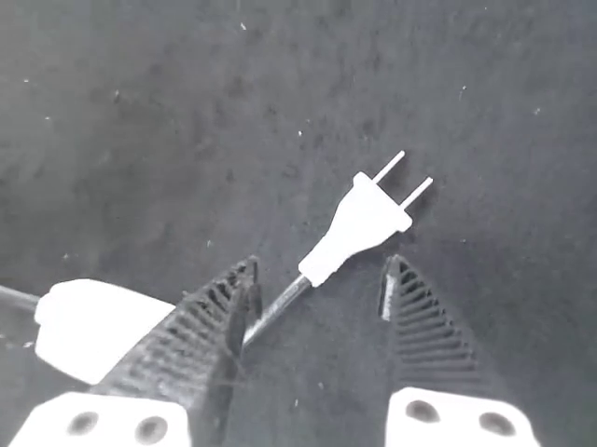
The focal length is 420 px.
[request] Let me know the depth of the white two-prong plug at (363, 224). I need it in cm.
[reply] 15 cm
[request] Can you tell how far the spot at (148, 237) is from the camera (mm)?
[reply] 165 mm
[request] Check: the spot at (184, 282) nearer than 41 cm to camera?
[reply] Yes
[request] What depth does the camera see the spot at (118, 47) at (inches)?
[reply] 6 in
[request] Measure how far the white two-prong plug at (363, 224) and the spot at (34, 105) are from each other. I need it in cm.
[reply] 14 cm
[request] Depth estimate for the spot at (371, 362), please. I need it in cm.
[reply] 15 cm
